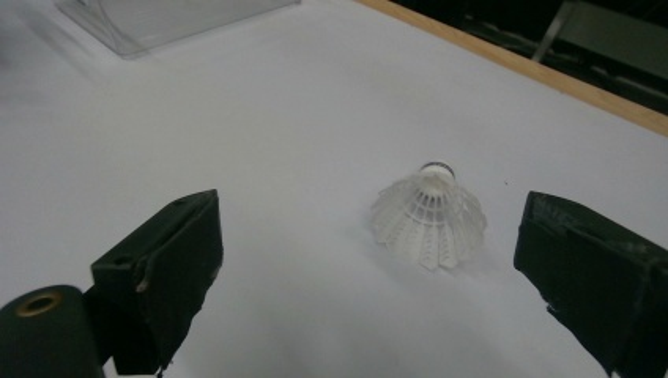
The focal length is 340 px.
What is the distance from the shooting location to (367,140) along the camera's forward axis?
0.288m

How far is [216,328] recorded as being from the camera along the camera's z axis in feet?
0.586

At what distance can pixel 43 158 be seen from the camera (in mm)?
242

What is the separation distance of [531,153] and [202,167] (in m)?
0.275

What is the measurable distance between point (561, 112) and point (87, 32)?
1.639ft

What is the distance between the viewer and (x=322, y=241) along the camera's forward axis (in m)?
0.219

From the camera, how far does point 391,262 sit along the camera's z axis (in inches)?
8.44

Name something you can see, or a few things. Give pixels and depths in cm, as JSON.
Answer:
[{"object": "shuttlecock", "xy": [429, 214], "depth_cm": 23.7}]

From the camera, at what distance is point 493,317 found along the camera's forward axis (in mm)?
197

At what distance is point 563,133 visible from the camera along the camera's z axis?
0.324 metres

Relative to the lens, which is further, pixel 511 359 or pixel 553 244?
pixel 511 359

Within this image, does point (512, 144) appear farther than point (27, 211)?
Yes

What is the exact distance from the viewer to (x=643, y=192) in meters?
0.279

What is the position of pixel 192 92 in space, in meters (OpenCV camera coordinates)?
(-0.127, -0.087, 0.308)

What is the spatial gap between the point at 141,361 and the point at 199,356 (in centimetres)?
12.2

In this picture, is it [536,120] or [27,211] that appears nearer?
[27,211]

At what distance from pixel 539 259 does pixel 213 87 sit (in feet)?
1.000

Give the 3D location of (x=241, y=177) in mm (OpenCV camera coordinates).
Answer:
(-66, -8, 248)
